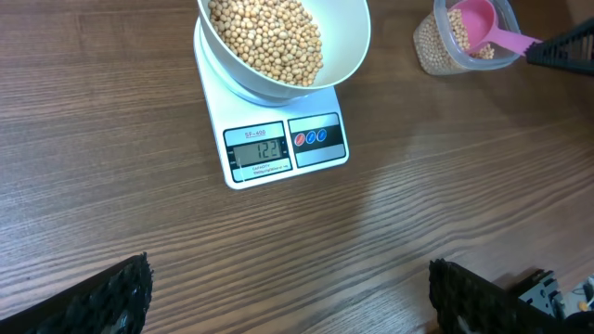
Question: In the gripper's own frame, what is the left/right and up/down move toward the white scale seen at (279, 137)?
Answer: Left: 20 millimeters and down: 43 millimeters

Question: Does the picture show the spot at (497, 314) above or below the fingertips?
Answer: Below

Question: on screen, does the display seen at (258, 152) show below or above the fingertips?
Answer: Above

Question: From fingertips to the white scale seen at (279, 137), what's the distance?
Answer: About 242 millimeters

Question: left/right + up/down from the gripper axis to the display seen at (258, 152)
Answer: Left: 41 millimeters and down: 53 millimeters

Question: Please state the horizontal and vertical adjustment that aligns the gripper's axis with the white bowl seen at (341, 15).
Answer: Right: 46 millimeters and up: 77 millimeters

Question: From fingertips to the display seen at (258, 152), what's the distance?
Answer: About 230 millimeters

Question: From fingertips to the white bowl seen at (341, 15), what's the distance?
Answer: About 302 millimeters

